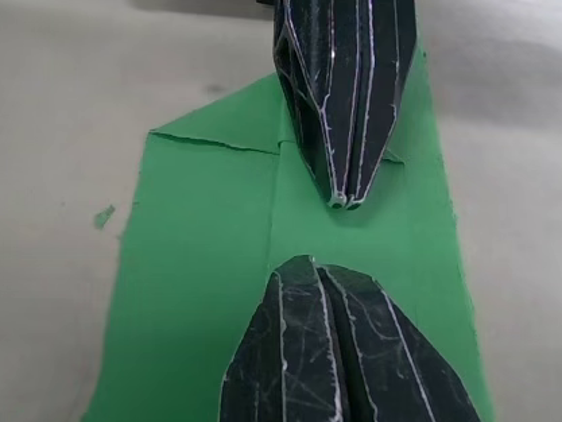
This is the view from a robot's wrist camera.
### please estimate depth for the point at x=266, y=135
Options: 8.2 inches | 5.1 inches | 13.4 inches
5.1 inches

### Work out whether the point at x=535, y=85 or the point at x=228, y=407 is the more distant one.
Options: the point at x=535, y=85 | the point at x=228, y=407
the point at x=535, y=85

### Which of the point at x=34, y=55 and the point at x=465, y=310 is the camera farther from?
Options: the point at x=34, y=55 | the point at x=465, y=310
the point at x=34, y=55

### How far back from the lens is the point at x=99, y=173?
Options: 8.4 inches | 4.6 inches
4.6 inches

### Give the depth of the point at x=50, y=158 relative to the camera.
Options: 8.7 inches | 4.7 inches
4.7 inches

